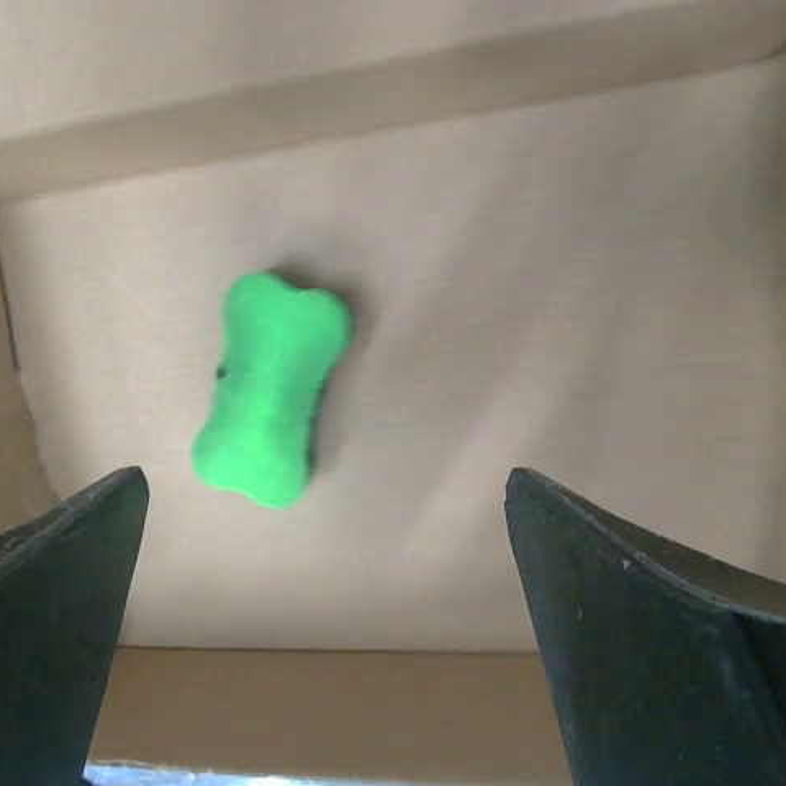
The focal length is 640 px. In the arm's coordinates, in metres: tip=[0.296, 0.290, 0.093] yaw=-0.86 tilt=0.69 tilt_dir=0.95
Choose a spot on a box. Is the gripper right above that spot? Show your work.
Box: pixel (577, 213)
Going straight down, the gripper lands at: (366, 416)
Offset right in the picture: about 0.063 m
Offset up in the picture: about 0.065 m
Picture right, in the arm's axes = (cos(yaw), sin(yaw)) = (cos(-0.86), sin(-0.86)) = (0.652, -0.758)
Picture up, in the arm's axes = (-sin(yaw), cos(yaw)) = (0.758, 0.652)
Move = offset right * picture right + offset up * picture up = 0.063 * (0.652, -0.758) + 0.065 * (0.758, 0.652) = (0.090, -0.005) m
New position = tip + move = (0.296, 0.290) + (0.090, -0.005) = (0.386, 0.285) m
Length of the move = sqrt(0.090^2 + (-0.005)^2) = 0.090 m
Lined up (within 0.02 m)? 0.090 >= 0.02, so no
